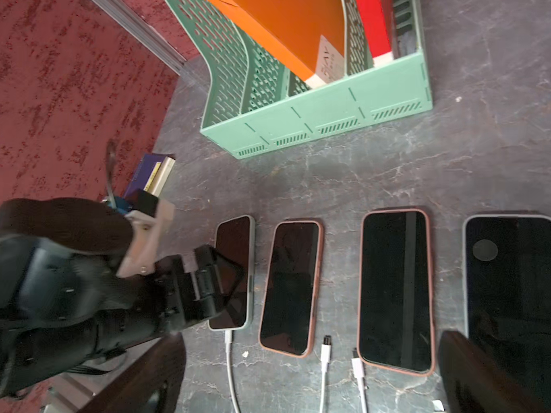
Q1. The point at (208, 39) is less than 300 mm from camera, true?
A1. No.

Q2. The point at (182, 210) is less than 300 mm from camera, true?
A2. No.

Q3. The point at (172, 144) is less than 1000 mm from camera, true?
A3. Yes.

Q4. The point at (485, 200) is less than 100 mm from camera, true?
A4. No.

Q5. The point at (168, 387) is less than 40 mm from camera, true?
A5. No.

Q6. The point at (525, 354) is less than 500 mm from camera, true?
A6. Yes.

